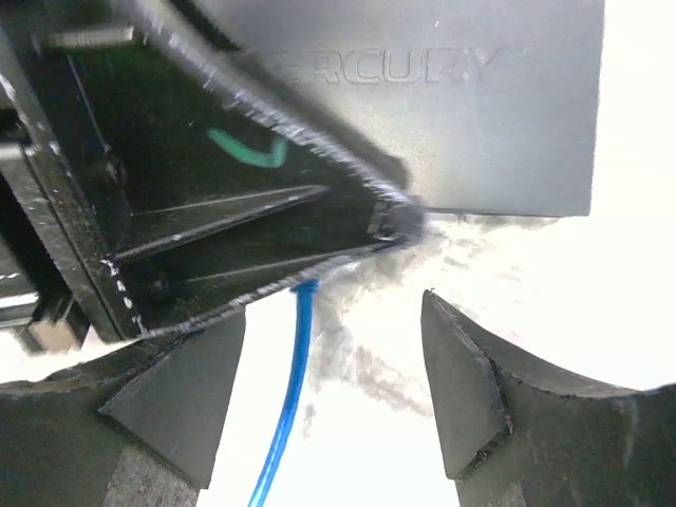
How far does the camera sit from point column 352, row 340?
Looks like 17.8 centimeters.
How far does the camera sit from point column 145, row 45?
Looks like 7.7 centimeters.
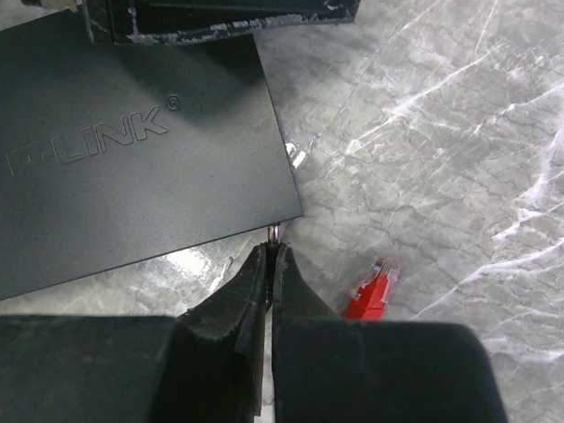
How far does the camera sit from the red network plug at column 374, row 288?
Looks like 14.2 centimeters.
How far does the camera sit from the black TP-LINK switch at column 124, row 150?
Looks like 14.2 centimeters.
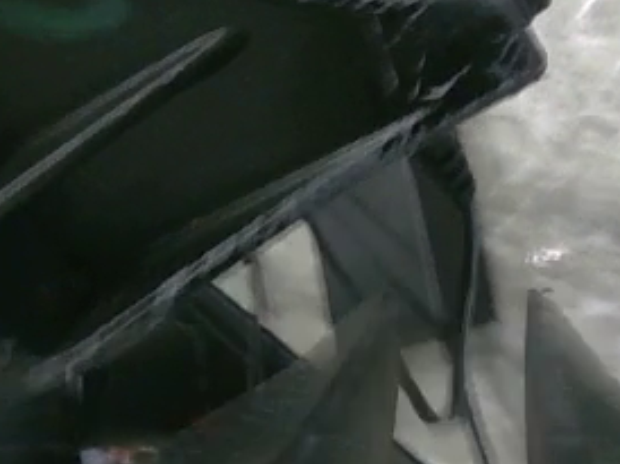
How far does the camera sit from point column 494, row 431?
Looks like 34.0 centimeters.
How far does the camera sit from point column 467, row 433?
Looks like 34.8 centimeters.
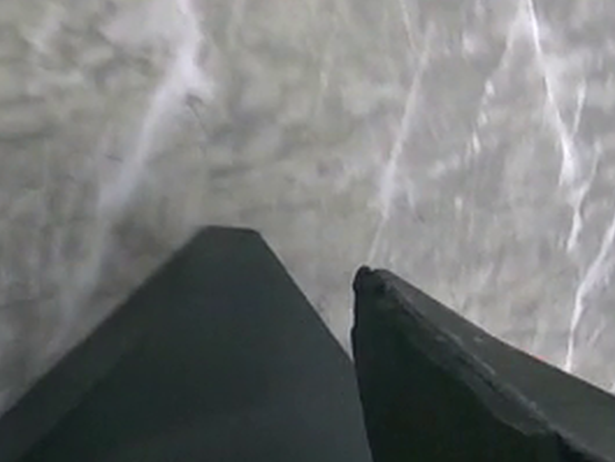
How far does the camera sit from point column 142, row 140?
Looks like 21.2 centimeters.
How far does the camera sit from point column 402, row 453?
Looks like 12.7 centimeters.
